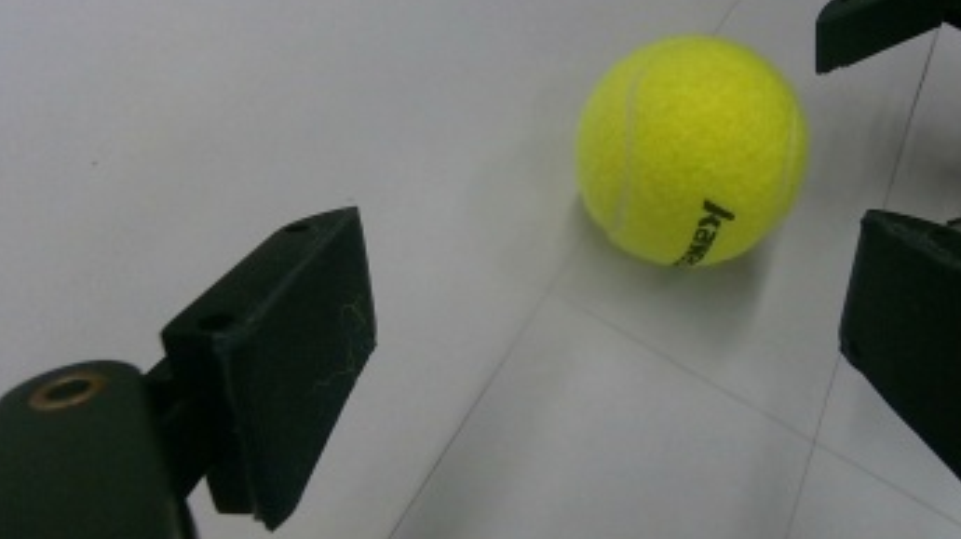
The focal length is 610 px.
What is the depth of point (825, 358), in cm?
19.8
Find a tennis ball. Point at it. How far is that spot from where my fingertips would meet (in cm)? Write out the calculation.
Where the fingertips would meet: at (596, 269), depth ≈ 10.8 cm
Tennis ball: at (691, 127), depth ≈ 15.0 cm
Forward = object depth − fingertip depth = 15.0 − 10.8 = 4.2 cm
Right of the fingertips ≈ 2.5 cm
Down from the fingertips ≈ -3.7 cm
Straight-line distance = √(forward² + right² + down²) = √(4.2² + 2.5² + (-3.7)²) = 6.1 cm
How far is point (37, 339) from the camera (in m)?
0.151
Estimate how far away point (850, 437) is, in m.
0.186
